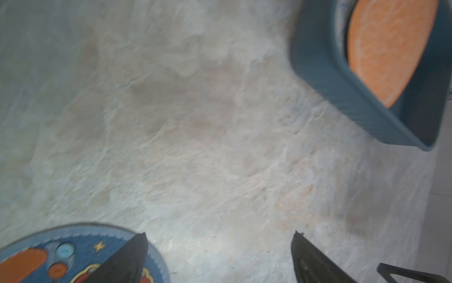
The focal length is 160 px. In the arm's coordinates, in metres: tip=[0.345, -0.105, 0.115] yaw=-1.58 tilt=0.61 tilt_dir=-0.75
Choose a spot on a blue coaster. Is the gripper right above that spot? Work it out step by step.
Blue coaster: at (48, 252)
Spot straight below the gripper: (185, 189)
Error right in the picture ≈ -0.121 m
Error up in the picture ≈ -0.037 m
Picture right, in the arm's axes = (cos(yaw), sin(yaw)) = (cos(-1.58), sin(-1.58)) = (-0.009, -1.000)
Picture up, in the arm's axes = (-sin(yaw), cos(yaw)) = (1.000, -0.009)
Move = error right × picture right + error up × picture up = -0.121 × (-0.009, -1.000) + (-0.037) × (1.000, -0.009) = (-0.036, 0.121) m
New position = tip + move = (0.345, -0.105) + (-0.036, 0.121) = (0.309, 0.016) m
Length of the move = √((-0.036)² + 0.121²) = 0.126 m
Lined up (within 0.02 m)? 0.126 ≥ 0.02, so no
